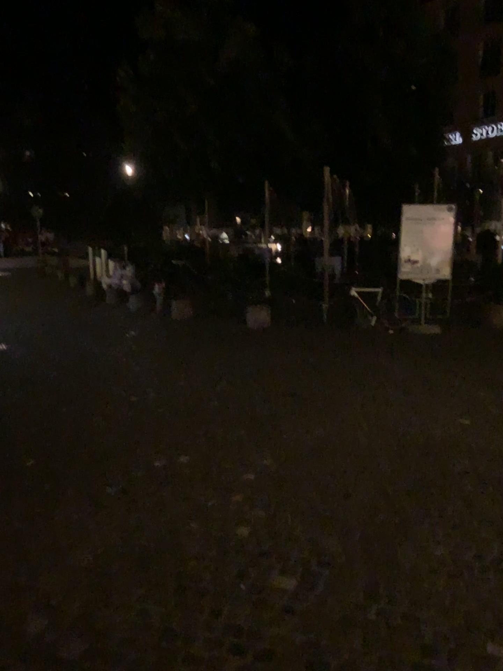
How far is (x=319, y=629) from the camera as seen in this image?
2.41 meters

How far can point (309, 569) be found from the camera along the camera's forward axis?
2.87 m

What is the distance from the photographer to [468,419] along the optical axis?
15.9 ft

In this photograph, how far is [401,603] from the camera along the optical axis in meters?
2.58

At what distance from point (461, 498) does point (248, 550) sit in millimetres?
1457

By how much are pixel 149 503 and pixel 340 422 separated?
1.97m

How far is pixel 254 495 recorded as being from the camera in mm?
3738

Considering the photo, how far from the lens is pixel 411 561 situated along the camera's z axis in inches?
115

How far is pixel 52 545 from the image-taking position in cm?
319

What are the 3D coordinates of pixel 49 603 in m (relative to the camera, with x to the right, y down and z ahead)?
(-0.95, 1.29, 2.65)

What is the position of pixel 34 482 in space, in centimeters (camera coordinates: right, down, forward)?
(-157, 112, 407)

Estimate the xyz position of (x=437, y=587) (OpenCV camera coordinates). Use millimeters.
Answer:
(900, 1246, 2701)

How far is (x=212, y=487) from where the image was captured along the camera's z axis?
12.7 feet

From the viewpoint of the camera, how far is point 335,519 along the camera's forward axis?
11.1 ft

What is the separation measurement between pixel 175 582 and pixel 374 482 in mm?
1634

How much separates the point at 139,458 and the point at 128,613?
192 centimetres
